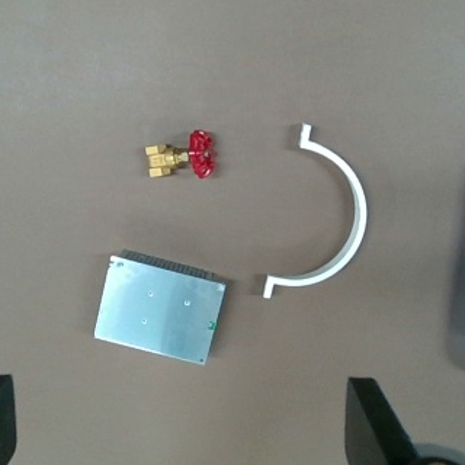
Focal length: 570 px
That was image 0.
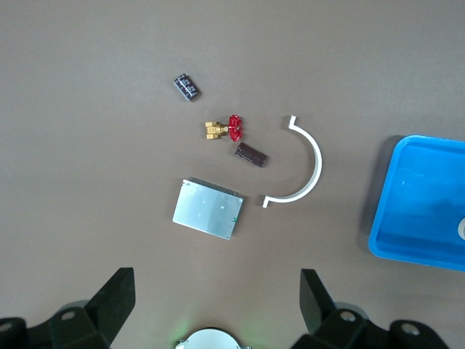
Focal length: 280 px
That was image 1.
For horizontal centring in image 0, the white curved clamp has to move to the left.
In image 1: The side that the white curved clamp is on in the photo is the right.
